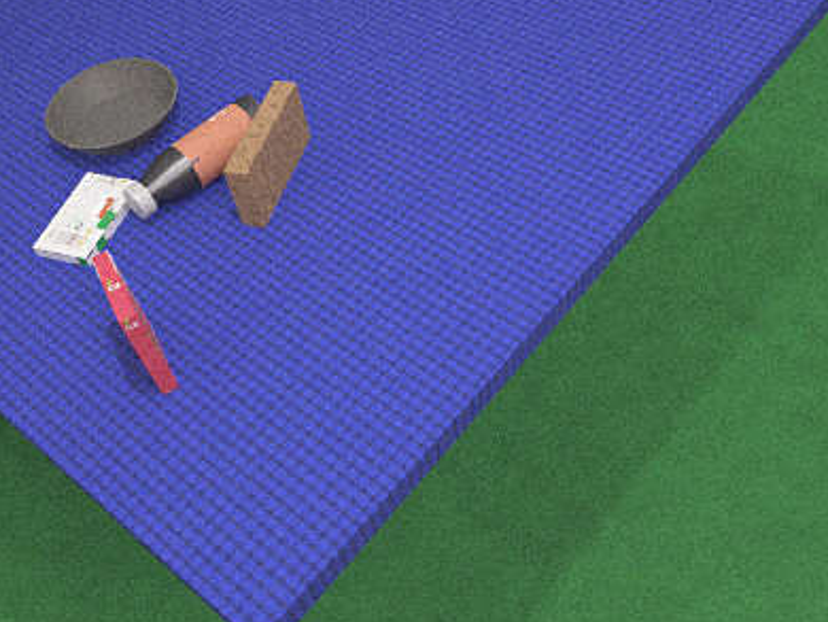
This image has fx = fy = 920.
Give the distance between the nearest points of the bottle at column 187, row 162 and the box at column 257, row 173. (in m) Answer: about 0.006m
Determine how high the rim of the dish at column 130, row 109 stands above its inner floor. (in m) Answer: about 0.025m
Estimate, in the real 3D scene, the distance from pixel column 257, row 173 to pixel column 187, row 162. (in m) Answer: about 0.074m
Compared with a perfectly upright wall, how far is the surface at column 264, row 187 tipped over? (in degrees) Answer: about 0 deg
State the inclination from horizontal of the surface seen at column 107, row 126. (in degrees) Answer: about 0 deg
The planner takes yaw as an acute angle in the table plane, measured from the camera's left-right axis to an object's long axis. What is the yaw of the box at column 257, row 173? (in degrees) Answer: about 73 deg
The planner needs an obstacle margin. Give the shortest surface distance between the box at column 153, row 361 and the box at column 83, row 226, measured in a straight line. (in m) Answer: about 0.089m
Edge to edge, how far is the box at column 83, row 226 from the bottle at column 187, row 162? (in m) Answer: about 0.008m
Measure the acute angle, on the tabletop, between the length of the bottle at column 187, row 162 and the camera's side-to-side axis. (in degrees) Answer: about 45 deg
